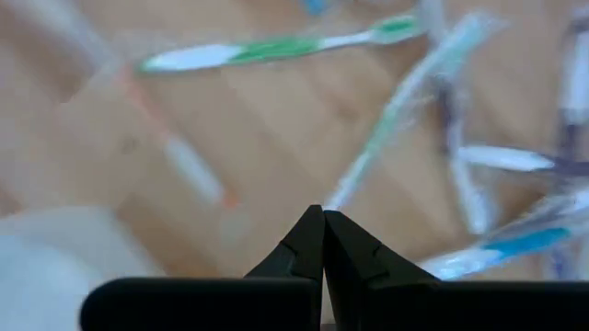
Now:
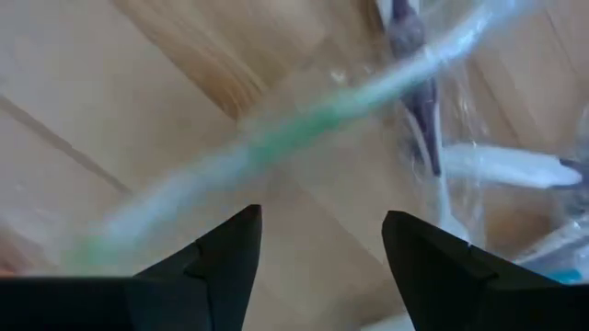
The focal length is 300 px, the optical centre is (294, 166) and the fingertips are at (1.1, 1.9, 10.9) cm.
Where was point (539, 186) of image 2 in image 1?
[525, 170]
